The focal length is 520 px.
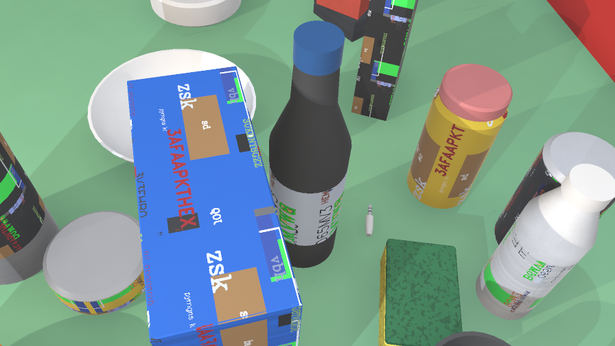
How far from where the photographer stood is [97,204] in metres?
0.498

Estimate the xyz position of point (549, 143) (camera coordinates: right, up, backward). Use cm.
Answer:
(19.1, 2.3, -41.2)

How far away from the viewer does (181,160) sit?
0.857ft

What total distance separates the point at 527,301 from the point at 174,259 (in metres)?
0.308

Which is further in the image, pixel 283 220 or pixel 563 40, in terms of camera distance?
pixel 563 40

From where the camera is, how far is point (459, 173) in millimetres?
464

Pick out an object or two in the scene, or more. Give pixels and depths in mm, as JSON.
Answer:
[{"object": "box", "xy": [208, 217], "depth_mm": 242}, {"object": "can", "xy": [96, 263], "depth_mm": 422}, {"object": "jar", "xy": [458, 134], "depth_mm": 427}, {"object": "plug", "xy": [369, 222], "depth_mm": 493}]

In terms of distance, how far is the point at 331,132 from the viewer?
34.7 centimetres

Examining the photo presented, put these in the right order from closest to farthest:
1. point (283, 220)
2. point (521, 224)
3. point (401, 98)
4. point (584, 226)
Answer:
point (584, 226) → point (521, 224) → point (283, 220) → point (401, 98)

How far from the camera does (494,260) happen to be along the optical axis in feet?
1.392

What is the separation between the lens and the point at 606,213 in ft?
1.714

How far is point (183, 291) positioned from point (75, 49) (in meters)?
0.514

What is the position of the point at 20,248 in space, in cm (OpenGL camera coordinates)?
(-23.1, -6.1, -42.0)

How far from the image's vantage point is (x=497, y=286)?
424mm

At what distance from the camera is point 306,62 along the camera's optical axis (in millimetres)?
303

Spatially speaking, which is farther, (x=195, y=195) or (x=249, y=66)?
(x=249, y=66)

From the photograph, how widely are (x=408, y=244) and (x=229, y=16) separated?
0.402 metres

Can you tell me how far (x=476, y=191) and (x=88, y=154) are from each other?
0.398 m
